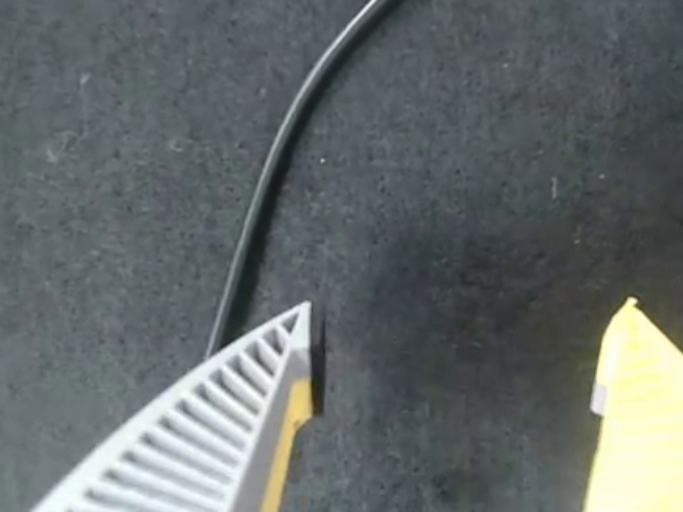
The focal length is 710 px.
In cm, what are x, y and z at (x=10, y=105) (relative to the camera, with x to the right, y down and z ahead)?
(-7.2, -3.3, 15.4)

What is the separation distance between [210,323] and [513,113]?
76 millimetres

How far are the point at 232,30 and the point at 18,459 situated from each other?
104mm

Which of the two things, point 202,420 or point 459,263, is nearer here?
point 202,420

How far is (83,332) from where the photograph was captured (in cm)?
15.6

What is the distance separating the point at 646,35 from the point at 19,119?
13.1 centimetres

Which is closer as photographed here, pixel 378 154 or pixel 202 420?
pixel 202 420

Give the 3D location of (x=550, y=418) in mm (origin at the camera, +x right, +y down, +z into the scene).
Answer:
(42, 32, 144)

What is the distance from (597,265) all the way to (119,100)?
0.104 metres

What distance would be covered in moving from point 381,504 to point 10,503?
0.267 ft

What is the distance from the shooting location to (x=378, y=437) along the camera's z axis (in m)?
0.149

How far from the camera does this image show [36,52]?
15.3 centimetres

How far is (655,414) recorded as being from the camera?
0.338 feet

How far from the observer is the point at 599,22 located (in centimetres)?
13.7

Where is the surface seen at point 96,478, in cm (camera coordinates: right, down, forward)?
(-2.9, 2.6, 8.6)

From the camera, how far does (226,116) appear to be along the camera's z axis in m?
0.148

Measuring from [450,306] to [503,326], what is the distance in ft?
0.037

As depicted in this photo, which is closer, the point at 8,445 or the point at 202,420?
the point at 202,420

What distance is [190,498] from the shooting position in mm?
83

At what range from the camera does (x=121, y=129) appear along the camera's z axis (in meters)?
0.151

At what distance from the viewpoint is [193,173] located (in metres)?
0.150
